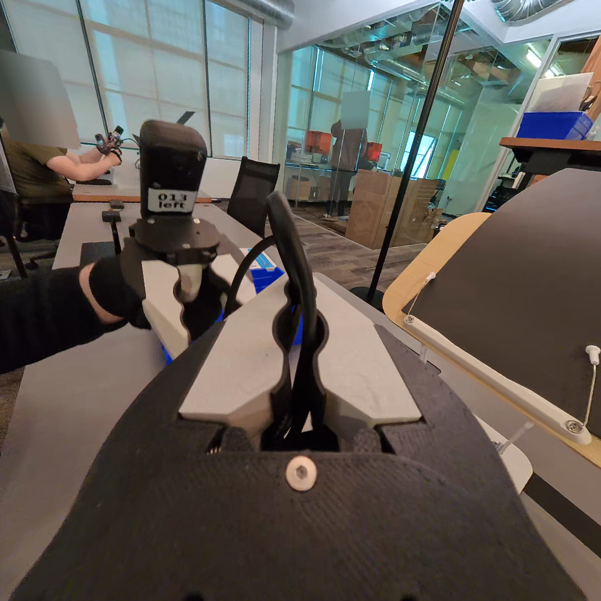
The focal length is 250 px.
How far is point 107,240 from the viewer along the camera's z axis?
99.6cm

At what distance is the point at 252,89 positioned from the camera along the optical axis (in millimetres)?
4417

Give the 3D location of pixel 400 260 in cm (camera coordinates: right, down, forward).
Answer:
(131.0, -52.5, 331.4)

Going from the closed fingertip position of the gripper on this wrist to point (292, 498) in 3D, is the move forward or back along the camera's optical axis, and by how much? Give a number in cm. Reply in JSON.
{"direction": "back", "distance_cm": 10.6}

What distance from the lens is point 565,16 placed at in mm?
2496

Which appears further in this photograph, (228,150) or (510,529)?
(228,150)

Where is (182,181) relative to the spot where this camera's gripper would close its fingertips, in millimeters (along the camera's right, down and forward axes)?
(-100, -85, 60)

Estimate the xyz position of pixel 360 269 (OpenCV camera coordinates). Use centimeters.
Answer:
(68.9, -36.0, 288.5)

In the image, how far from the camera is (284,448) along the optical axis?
4.87 inches

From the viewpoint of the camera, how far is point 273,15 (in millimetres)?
3621

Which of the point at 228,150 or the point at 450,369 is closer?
the point at 450,369

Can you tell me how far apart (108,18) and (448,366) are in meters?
5.46

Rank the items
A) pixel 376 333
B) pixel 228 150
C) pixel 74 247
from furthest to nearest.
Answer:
pixel 228 150, pixel 74 247, pixel 376 333

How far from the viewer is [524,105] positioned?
2.85m

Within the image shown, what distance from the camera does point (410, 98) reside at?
4674mm

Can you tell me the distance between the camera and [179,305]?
0.19m

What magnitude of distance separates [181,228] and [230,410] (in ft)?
0.73

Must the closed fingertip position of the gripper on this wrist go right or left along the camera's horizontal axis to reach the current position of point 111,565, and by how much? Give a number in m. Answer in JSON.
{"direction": "left", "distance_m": 0.030}

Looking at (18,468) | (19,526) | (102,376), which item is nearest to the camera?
(19,526)

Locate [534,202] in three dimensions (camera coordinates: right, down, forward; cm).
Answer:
(36.7, -15.3, 39.5)

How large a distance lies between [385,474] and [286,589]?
0.079 feet

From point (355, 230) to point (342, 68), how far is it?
3.55 meters

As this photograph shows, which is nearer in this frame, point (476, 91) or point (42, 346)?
point (42, 346)

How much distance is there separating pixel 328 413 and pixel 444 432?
2.9 centimetres

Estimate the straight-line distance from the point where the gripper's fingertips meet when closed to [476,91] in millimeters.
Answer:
5080

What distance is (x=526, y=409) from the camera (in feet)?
0.89

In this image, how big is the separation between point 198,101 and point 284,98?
4.867 ft
